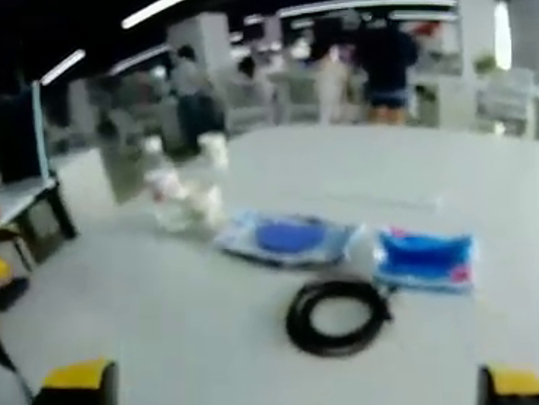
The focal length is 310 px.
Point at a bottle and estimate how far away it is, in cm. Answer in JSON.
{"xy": [163, 182], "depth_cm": 51.3}
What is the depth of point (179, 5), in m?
3.938
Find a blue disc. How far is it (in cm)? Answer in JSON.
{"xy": [276, 236], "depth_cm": 47.4}
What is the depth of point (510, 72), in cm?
215.3
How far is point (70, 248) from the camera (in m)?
0.571
